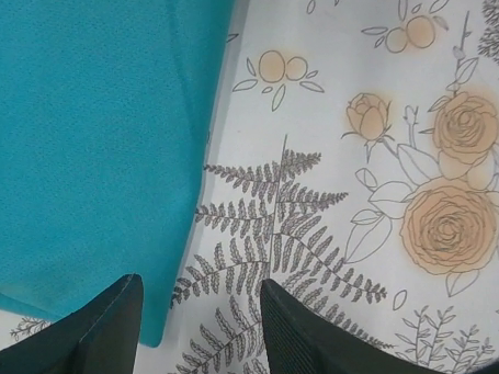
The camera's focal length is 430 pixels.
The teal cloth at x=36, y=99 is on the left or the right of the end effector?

left

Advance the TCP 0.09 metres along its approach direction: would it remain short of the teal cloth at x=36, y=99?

no

